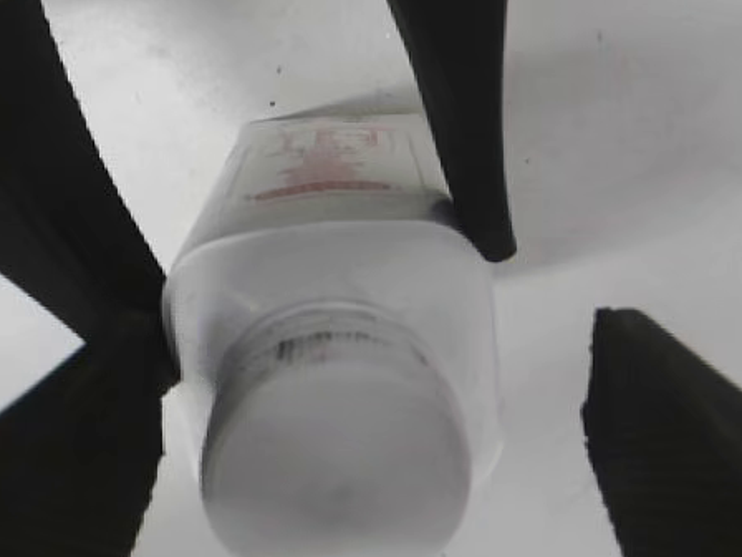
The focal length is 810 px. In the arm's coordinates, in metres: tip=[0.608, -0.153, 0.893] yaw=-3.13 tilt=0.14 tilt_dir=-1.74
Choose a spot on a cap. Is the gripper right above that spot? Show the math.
Cap: at (333, 478)
Going straight down, the gripper lands at: (378, 377)
Error right in the image ≈ -0.007 m
Error up in the image ≈ -0.009 m
Image right, in the arm's axes = (cos(yaw), sin(yaw)) = (cos(-3.13), sin(-3.13)) = (-1.000, -0.012)
Image up, in the arm's axes = (-sin(yaw), cos(yaw)) = (0.012, -1.000)
Move = error right × image right + error up × image up = -0.007 × (-1.000, -0.012) + (-0.009) × (0.012, -1.000) = (0.007, 0.009) m
Goal = tip + move = (0.608, -0.153) + (0.007, 0.009) = (0.615, -0.144) m
Distance to move = √(0.007² + 0.009²) = 0.011 m
Lined up (within 0.02 m)? 0.011 < 0.02, so yes
